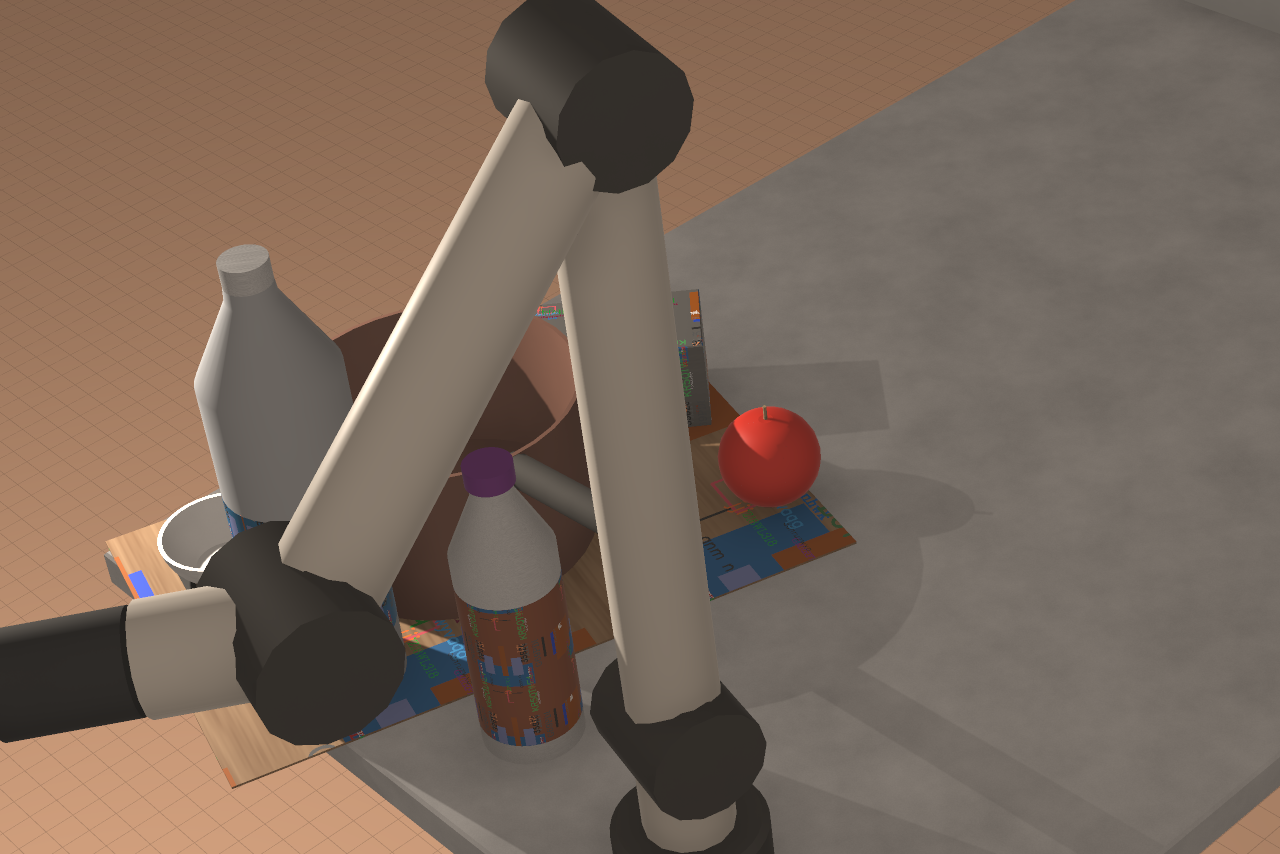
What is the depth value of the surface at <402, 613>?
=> The surface at <402, 613> sits about 5.5 ft away.
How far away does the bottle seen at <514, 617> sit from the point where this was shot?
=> It's 4.9 ft away.
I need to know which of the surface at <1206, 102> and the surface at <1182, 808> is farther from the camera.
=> My answer is the surface at <1206, 102>.
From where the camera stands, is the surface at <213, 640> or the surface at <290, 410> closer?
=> Pretty sure it's the surface at <213, 640>.
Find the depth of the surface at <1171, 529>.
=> Around 5.5 ft.
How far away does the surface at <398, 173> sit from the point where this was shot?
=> I'd estimate 12.2 ft.
